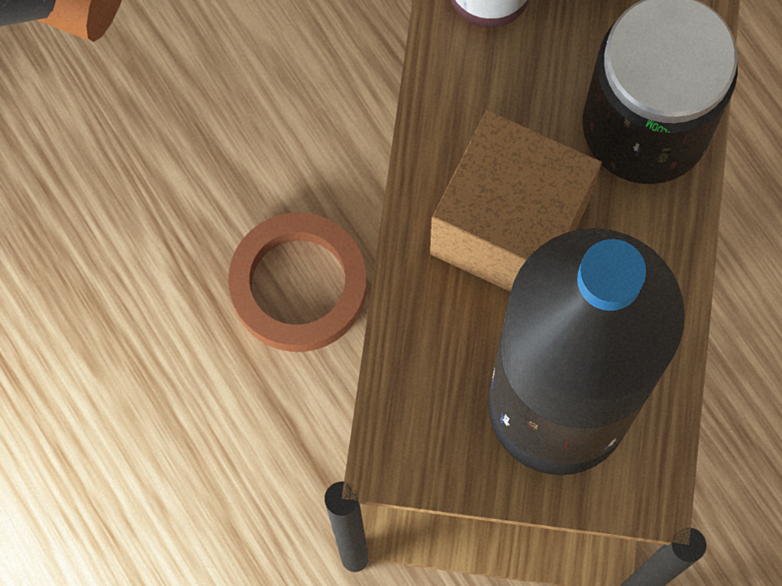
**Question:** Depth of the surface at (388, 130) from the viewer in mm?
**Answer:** I'd estimate 1530mm.

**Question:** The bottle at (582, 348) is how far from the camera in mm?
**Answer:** Roughly 893mm from the viewpoint.

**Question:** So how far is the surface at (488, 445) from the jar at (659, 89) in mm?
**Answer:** Roughly 243mm.

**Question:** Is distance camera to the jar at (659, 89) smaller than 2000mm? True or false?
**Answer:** true

